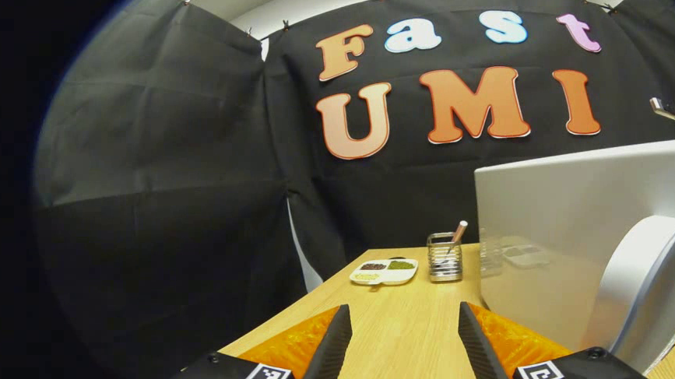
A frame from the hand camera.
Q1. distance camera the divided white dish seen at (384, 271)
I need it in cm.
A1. Approximately 58.6 cm

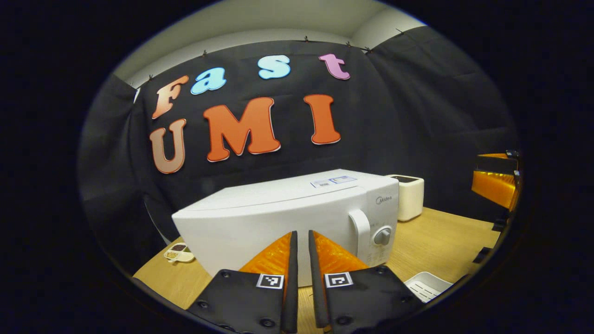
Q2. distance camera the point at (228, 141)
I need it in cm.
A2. Approximately 65.4 cm

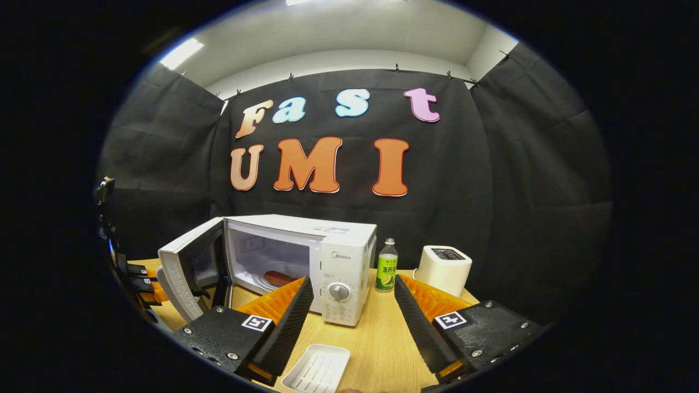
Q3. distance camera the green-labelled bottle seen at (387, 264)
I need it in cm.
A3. Approximately 49.6 cm

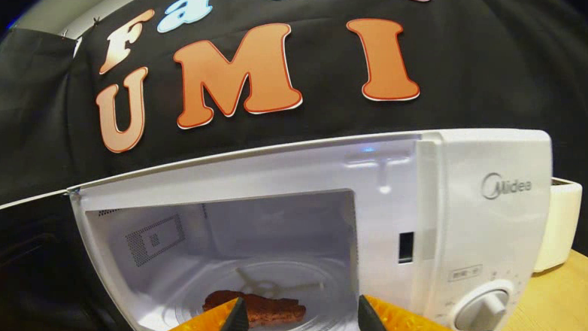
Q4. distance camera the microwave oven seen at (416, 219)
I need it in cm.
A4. Approximately 11.0 cm

